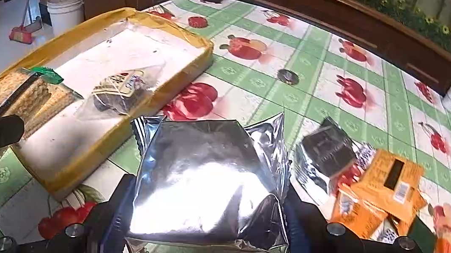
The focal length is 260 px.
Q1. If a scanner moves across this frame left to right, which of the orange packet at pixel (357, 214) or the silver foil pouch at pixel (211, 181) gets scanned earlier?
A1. the silver foil pouch

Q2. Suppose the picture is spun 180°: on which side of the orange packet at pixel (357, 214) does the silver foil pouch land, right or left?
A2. right

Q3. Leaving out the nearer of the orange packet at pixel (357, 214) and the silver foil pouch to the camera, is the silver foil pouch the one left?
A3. no

